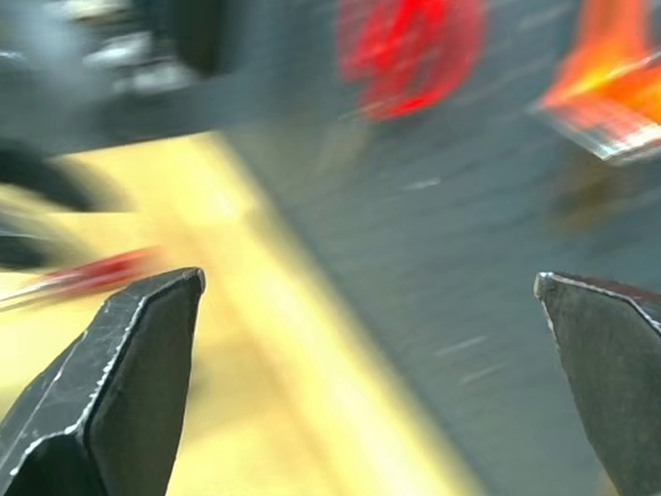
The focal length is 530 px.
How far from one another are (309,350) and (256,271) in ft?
0.317

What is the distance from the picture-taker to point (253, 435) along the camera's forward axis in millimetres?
351

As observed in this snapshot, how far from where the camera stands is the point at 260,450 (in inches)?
13.53

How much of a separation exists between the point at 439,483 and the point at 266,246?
256mm

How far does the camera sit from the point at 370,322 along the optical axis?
418 millimetres

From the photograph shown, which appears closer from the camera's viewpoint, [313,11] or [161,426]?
[161,426]

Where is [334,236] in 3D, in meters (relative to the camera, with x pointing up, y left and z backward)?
(0.010, -0.004, -0.436)

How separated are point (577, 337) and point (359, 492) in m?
0.274

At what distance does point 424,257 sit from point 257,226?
0.753ft

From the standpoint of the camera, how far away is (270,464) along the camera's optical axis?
33.8cm

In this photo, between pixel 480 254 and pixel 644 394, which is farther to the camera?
pixel 480 254

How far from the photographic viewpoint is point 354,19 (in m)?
0.334

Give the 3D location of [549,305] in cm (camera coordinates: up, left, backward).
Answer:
(-1.1, -4.4, -10.5)

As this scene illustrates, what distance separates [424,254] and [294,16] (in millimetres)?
212

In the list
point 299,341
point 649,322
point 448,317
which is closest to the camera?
point 649,322

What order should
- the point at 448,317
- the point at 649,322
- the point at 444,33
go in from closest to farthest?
the point at 649,322 → the point at 444,33 → the point at 448,317

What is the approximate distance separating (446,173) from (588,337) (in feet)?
0.718

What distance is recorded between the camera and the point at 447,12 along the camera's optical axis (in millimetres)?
266

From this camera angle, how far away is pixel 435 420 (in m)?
0.374

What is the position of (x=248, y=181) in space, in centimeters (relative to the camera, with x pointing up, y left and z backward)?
(7.2, 8.9, -56.8)

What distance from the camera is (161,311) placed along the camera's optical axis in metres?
0.082

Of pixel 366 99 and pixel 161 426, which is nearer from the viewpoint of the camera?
pixel 161 426

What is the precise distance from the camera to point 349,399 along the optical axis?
0.381 meters
